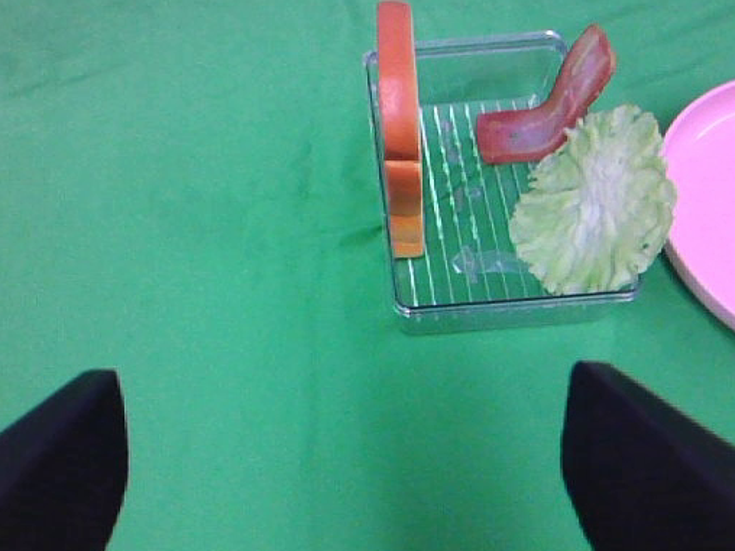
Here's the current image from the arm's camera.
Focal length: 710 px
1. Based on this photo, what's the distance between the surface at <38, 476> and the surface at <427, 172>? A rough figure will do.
Roughly 16 in.
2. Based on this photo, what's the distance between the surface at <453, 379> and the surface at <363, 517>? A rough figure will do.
Roughly 4 in.
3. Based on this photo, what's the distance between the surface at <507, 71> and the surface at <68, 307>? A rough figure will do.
Roughly 13 in.
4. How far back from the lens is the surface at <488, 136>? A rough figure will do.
Roughly 19 in.
